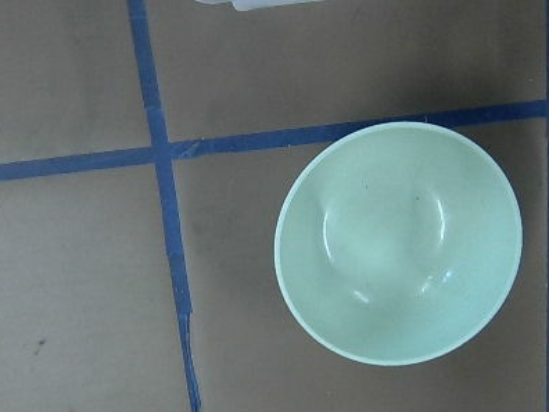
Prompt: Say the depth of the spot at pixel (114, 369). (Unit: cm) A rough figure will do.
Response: 41 centimeters

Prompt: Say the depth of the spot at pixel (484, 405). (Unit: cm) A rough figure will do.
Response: 43 centimeters

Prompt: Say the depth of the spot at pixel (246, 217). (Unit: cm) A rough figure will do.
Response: 40 centimeters

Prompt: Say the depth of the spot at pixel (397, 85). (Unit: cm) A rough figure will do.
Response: 39 centimeters

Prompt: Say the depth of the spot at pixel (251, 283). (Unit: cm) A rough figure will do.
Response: 41 centimeters

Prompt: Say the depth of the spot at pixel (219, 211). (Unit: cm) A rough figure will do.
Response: 40 centimeters

